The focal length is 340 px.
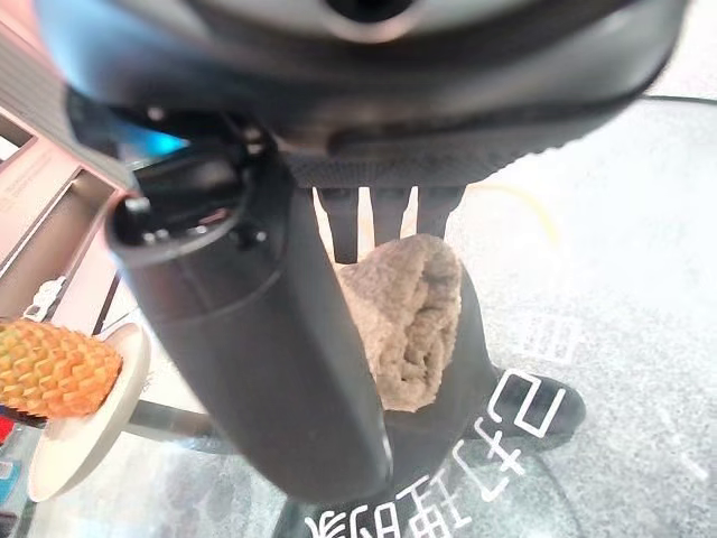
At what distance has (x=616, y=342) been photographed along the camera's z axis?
5.31 inches

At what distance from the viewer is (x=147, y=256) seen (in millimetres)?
50

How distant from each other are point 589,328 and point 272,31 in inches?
6.15

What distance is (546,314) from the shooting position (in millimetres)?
157

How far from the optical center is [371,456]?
0.086 m

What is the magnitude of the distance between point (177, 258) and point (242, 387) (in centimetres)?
2.8

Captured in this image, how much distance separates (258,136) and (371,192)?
5.1 cm

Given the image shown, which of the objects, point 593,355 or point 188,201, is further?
point 593,355

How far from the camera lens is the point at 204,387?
0.064 m

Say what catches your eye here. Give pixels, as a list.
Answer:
- cloth [402, 308]

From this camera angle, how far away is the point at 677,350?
123 mm

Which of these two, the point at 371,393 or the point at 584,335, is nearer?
the point at 371,393

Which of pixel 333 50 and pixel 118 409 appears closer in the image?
pixel 333 50

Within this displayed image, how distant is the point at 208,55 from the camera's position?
4.2 cm

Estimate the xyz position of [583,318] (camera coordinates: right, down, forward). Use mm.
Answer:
(95, 18, 146)

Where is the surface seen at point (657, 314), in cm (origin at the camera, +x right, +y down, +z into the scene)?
(11.5, 1.5, 13.2)

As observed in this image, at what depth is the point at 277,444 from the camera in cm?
7.4

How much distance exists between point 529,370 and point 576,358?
1.9cm
